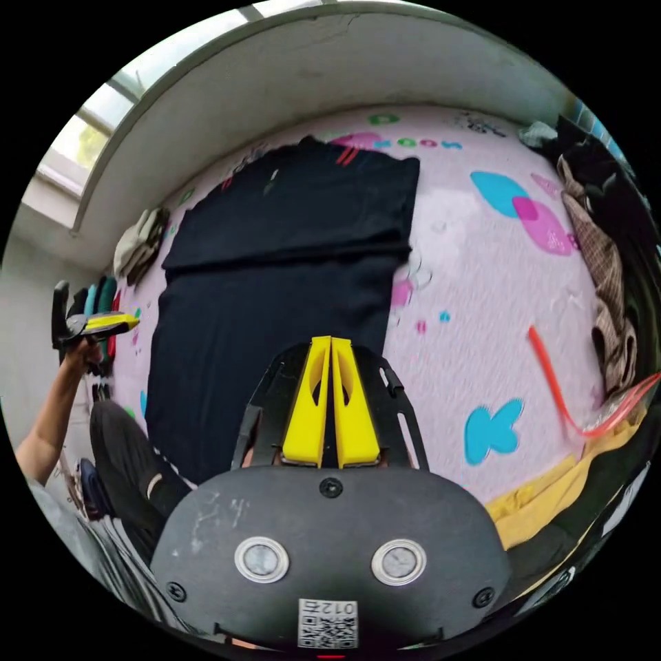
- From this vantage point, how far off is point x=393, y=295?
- Approximately 0.254 m.
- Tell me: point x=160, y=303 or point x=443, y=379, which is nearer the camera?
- Point x=443, y=379, it seems.
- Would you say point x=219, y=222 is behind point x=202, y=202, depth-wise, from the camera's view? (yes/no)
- No
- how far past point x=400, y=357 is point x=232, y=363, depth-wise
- Looks like 0.059 m.
